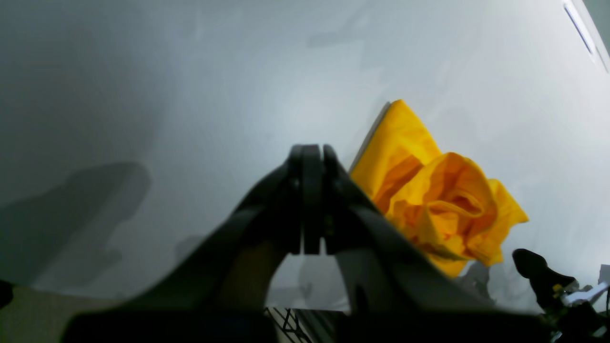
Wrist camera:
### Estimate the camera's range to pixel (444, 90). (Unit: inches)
14.3

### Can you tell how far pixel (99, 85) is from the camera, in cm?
20.6

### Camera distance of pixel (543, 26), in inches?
17.7

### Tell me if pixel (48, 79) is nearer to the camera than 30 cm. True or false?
True.

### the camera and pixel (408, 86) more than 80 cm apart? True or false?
False.

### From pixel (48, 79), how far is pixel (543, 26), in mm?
689

